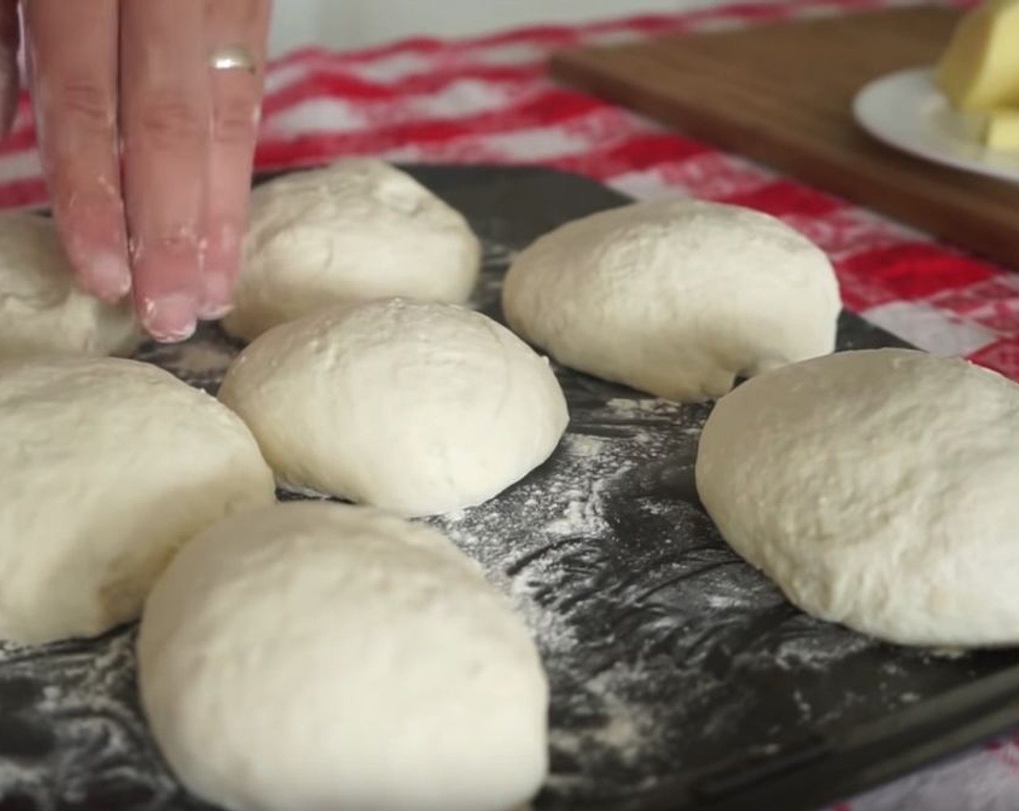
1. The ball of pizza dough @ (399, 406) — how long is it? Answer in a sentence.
The true length of the ball of pizza dough @ (399, 406), not its pixel size, is 9 centimetres.
